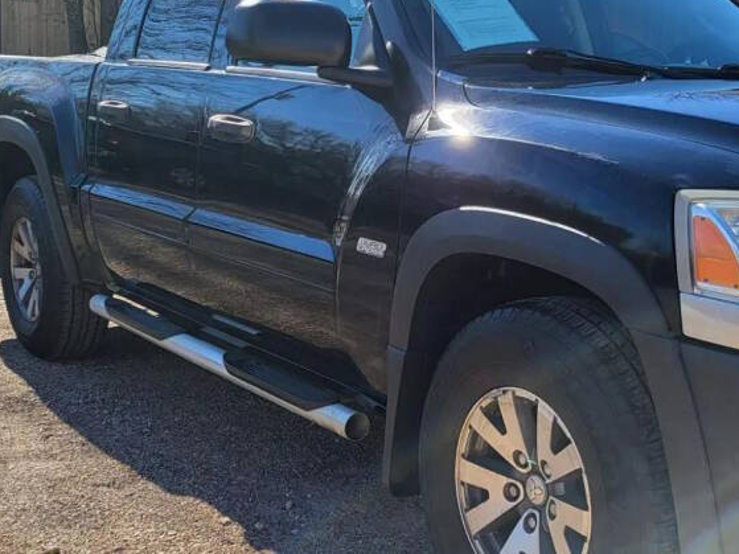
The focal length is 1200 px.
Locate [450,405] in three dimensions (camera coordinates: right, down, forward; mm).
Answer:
(191, 302, 2811)

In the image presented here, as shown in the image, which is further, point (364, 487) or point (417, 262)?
point (364, 487)

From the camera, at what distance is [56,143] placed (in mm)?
4990

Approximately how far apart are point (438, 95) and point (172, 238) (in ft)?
4.65

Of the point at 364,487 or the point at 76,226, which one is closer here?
the point at 364,487

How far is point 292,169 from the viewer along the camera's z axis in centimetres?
346

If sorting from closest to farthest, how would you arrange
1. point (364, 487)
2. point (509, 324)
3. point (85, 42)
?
point (509, 324)
point (364, 487)
point (85, 42)

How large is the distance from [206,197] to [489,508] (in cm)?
161

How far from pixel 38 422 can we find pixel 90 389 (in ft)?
1.52

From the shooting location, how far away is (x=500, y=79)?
10.2 feet

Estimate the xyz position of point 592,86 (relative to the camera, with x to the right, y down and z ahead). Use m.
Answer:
(0.57, -0.49, 3.03)

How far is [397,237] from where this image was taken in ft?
9.90

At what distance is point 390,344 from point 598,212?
2.61ft

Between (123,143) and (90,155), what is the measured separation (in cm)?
32

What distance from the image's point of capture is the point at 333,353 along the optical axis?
11.3ft

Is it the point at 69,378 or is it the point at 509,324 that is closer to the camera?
the point at 509,324

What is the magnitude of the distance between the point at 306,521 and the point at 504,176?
1.44 meters

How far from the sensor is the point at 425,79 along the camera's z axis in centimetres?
311

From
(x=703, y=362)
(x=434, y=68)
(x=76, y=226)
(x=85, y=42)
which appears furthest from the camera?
(x=85, y=42)

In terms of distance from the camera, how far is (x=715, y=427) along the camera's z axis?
2.14 metres

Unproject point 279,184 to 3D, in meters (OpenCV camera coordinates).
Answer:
(-0.26, -0.27, 3.52)

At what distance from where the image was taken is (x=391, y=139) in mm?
3114

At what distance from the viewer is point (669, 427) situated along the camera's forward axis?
222 cm
